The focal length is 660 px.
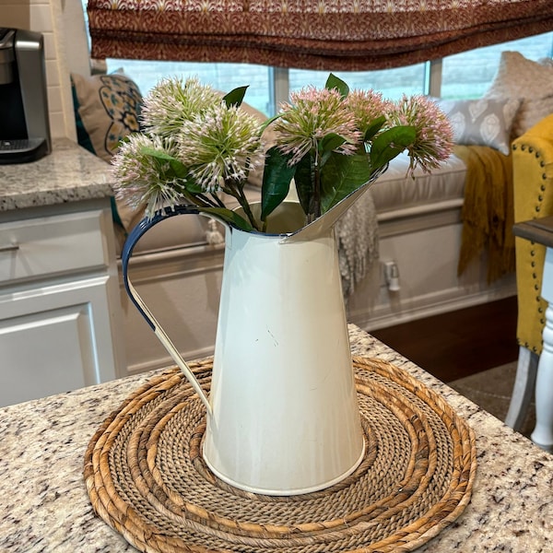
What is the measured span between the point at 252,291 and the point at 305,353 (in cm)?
7

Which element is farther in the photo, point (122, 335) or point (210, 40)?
point (210, 40)

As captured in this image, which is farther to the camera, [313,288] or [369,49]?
[369,49]

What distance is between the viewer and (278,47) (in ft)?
8.87

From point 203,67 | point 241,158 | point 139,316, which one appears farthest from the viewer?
point 203,67

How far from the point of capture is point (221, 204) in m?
0.58

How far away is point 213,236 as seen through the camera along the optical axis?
7.28 feet

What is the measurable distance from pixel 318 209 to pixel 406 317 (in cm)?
235

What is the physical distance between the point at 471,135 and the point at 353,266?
867 millimetres

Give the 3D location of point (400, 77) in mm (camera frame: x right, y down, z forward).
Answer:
(581, -930, 3113)

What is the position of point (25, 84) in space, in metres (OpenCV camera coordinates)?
(-0.63, -0.48, 1.66)

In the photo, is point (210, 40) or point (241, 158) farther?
point (210, 40)

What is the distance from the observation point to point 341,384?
590 mm

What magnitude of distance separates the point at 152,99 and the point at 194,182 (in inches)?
3.0

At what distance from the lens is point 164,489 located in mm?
598

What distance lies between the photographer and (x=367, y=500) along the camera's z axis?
58 cm

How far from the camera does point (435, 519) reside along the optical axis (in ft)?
1.80

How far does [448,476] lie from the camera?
605 mm

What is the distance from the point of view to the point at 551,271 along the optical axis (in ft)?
4.54

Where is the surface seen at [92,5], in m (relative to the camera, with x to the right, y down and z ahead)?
(-0.65, -0.95, 2.34)

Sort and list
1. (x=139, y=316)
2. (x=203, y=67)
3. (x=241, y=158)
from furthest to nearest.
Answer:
(x=203, y=67) > (x=139, y=316) > (x=241, y=158)

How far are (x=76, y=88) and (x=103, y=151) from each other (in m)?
0.24

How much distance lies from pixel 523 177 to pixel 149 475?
4.29ft
